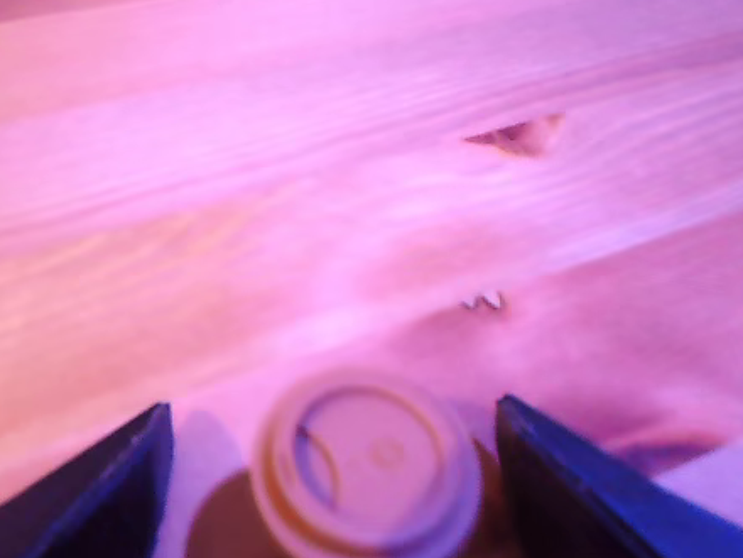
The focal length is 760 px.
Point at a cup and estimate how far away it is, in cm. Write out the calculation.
Location: (365, 467)
Opposite edges: (270, 530), (461, 424)
Size in the image = √((461 − 270)² + (530 − 424)²) = 218 px
True size ≈ 3.0 cm
Depth = focal length × true size / size in the image = 760 × 3.0 / 218 = 10.5 cm
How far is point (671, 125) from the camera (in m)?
0.197
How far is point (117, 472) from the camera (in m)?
0.102
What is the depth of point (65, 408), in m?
0.139
